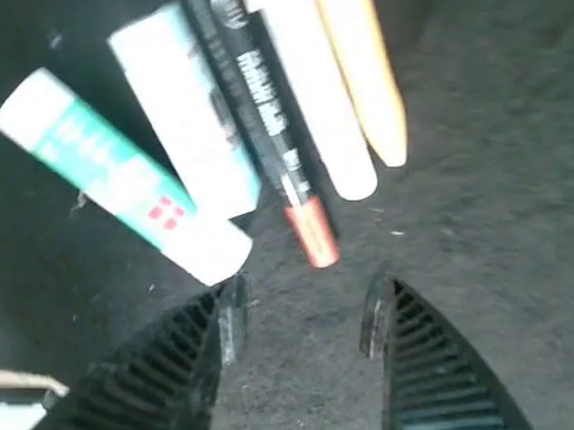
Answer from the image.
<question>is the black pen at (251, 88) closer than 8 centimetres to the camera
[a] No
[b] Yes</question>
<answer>a</answer>
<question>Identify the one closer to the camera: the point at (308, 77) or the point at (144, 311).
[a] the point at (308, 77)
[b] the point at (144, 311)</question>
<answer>a</answer>
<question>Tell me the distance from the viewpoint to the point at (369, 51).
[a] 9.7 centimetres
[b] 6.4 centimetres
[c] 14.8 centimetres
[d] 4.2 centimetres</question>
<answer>c</answer>
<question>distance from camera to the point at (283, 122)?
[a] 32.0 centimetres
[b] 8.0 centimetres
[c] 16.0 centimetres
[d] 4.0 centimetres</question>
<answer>c</answer>
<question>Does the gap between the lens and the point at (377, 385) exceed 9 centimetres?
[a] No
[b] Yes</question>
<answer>b</answer>
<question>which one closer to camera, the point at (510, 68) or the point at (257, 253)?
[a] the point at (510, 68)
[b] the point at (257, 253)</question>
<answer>a</answer>
